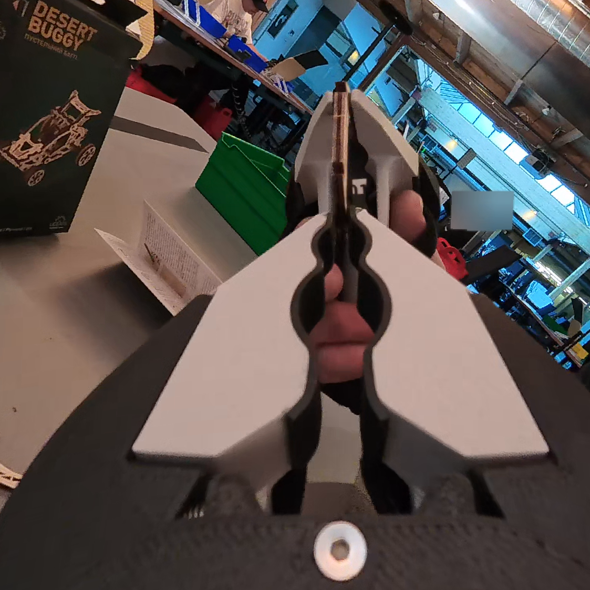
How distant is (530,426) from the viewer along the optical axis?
6.5cm

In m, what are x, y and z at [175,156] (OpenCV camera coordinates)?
(-0.201, -0.250, 0.759)

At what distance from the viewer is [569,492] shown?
0.057 metres

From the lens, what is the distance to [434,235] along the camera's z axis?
0.212m

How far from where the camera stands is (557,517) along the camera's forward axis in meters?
0.055

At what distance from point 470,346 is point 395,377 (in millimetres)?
17

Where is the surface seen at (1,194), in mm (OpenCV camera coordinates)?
(-208, -76, 330)

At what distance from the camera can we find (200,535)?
0.055 m

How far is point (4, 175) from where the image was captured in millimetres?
323

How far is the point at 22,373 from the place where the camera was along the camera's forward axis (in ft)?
0.957

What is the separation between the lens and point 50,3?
275mm

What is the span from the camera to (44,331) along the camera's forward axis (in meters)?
0.324

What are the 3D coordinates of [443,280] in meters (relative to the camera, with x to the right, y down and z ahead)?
(0.036, -0.004, 0.096)
